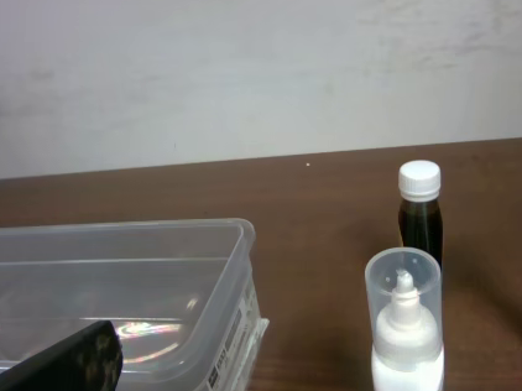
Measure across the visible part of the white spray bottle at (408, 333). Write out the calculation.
Physical span ~ 2.9 cm
Endpoints: (372, 335), (442, 332)
Span in the image = sqrt((442 - 372)**2 + (335 - 332)**2) = 70 px
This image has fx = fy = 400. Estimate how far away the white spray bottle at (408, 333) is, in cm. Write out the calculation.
Depth = focal length * physical span / span in the image = 400 * 2.9 / 70 = 16.6 cm
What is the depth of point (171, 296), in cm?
34.2
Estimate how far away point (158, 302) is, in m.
0.35
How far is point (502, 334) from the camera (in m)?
0.29
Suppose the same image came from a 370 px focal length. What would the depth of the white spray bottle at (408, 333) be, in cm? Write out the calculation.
Depth = focal length * physical span / span in the image = 370 * 2.9 / 70 = 15.3 cm
